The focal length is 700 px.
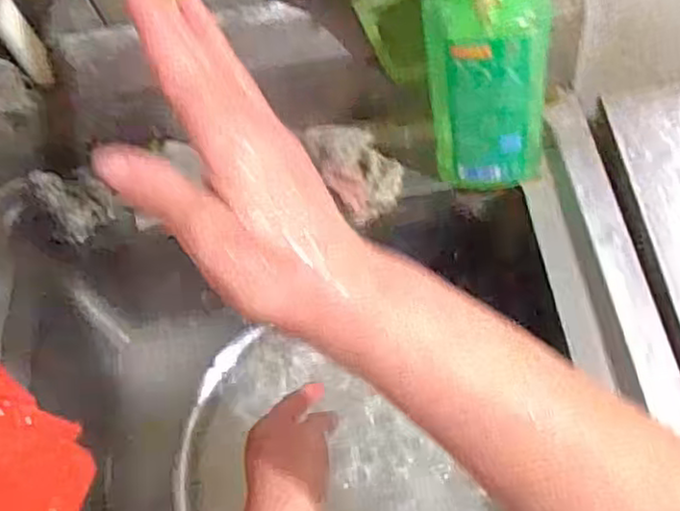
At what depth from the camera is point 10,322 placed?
2.125 feet

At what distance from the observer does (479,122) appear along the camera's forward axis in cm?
56.3

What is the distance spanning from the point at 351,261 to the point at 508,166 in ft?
1.202

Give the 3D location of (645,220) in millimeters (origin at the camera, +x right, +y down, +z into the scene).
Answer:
(260, -29, 568)

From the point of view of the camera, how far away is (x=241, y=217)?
0.868ft

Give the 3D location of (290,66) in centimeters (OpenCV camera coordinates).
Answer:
(-4.2, -16.9, 63.1)

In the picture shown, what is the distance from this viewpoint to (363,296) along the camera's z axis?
27.0 cm

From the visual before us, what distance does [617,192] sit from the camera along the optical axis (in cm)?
59.4

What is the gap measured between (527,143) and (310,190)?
363 mm

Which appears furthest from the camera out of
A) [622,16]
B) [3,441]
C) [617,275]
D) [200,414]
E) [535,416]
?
[200,414]

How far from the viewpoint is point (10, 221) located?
0.707 metres

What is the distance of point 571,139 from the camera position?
0.630 meters

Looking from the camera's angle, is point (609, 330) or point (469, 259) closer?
point (609, 330)

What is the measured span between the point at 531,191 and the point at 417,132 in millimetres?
121

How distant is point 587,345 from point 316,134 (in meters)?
0.326

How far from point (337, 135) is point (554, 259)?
243 mm

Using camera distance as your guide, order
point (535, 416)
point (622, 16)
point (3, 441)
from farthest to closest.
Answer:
point (622, 16)
point (3, 441)
point (535, 416)

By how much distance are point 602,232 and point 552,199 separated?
0.054 metres

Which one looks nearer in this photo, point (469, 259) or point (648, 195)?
point (648, 195)

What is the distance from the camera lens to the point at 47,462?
51.4cm

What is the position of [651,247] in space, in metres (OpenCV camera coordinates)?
(0.260, -0.006, 0.558)

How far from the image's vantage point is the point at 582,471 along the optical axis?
0.835ft
